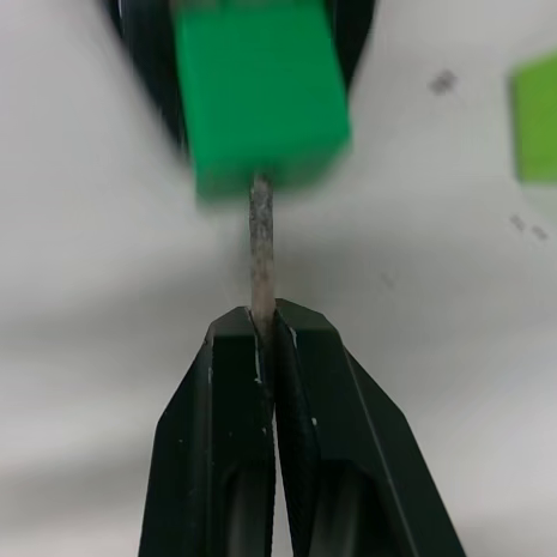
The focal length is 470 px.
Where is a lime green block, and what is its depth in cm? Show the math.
Location: (259, 72)
Edge pixels: (183, 104), (342, 82)
Size in the image = √((342 - 183)² + (104 - 82)²) = 161 px
Physical size ≈ 3.0 cm
Distance = focal length · physical size / size in the image = 470 · 3.0 / 161 = 8.8 cm
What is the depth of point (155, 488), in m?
0.06
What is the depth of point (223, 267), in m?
0.10
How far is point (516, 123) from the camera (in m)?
0.12
